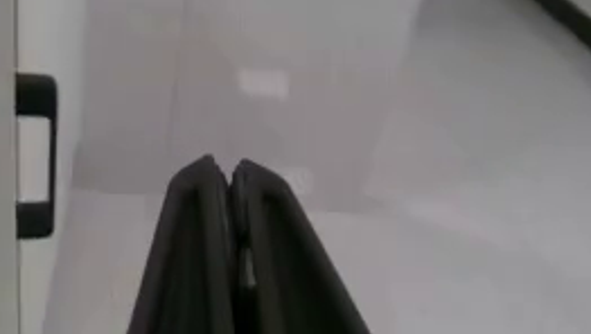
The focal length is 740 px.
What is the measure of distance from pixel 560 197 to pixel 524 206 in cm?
10.5

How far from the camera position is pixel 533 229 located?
152.6 cm

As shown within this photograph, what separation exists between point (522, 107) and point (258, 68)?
830 mm

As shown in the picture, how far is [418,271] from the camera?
134.9 centimetres

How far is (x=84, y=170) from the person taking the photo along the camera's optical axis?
1.430m

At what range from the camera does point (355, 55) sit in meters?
1.417

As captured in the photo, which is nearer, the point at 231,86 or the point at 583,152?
the point at 231,86

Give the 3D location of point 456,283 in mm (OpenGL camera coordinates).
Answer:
(278, -209, -1348)

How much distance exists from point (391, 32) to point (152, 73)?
1.452ft

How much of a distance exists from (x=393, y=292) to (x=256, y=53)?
1.615ft

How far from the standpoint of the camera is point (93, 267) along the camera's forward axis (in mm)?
1182

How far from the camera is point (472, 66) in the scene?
207.7cm

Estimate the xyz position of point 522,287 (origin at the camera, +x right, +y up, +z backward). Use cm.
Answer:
(39.4, -21.8, -137.2)

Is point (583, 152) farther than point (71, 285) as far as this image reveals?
Yes

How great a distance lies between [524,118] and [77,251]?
116.2 centimetres

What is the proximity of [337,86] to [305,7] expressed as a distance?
174mm

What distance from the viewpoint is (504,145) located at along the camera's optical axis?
5.799 feet

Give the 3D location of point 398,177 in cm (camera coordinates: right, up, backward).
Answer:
(20.5, -2.6, -157.7)

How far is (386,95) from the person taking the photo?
1457 millimetres

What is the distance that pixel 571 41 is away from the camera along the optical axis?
234.3 centimetres
